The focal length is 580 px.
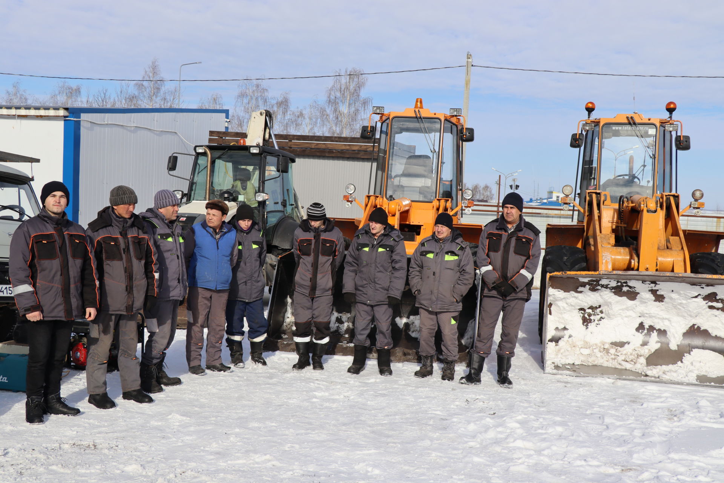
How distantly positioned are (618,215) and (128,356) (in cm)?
548

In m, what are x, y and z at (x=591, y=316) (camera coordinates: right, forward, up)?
(2.26, 5.77, -0.74)

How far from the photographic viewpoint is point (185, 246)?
17.6 ft

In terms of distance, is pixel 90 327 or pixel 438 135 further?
pixel 438 135

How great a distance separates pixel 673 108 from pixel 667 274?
9.65 ft

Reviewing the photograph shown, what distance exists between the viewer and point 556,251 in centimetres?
695

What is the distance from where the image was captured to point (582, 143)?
7.84m

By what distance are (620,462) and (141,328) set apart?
3.81m

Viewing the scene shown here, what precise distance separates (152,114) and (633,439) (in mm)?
14387

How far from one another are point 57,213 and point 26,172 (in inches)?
377

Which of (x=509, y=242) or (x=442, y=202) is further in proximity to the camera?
(x=442, y=202)

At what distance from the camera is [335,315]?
6574 millimetres

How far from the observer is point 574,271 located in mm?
6230

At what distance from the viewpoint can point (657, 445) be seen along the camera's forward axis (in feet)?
13.0

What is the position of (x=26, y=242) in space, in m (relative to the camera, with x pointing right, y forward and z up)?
(-2.27, 3.96, -0.01)

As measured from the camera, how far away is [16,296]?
3.91 m

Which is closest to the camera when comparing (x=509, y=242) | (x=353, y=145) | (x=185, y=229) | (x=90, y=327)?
(x=90, y=327)

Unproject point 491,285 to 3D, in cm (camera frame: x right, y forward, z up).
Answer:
(121, 546, -41)

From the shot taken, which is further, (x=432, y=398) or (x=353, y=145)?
(x=353, y=145)

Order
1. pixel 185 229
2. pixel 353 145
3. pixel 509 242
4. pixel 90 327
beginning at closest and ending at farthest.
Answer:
pixel 90 327 → pixel 509 242 → pixel 185 229 → pixel 353 145

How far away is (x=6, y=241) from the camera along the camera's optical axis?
5.54 meters

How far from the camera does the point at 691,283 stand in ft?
18.5

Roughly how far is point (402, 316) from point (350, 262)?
0.97m
